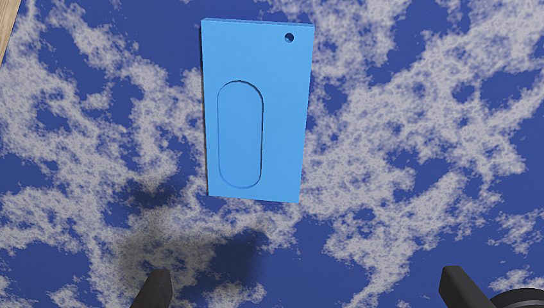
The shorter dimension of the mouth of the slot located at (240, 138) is 42 mm.
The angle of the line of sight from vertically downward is 28°.
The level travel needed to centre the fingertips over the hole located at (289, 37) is 44 mm.
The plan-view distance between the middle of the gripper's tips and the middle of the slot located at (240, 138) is 78 mm.
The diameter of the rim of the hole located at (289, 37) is 8 mm.
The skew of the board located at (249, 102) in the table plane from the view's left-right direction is 88°.
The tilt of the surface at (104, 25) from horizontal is 0°.
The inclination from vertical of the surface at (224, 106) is 90°.
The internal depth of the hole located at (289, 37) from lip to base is 10 mm.
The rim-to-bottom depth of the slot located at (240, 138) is 5 mm.
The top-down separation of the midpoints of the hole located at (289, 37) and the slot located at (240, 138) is 100 mm.
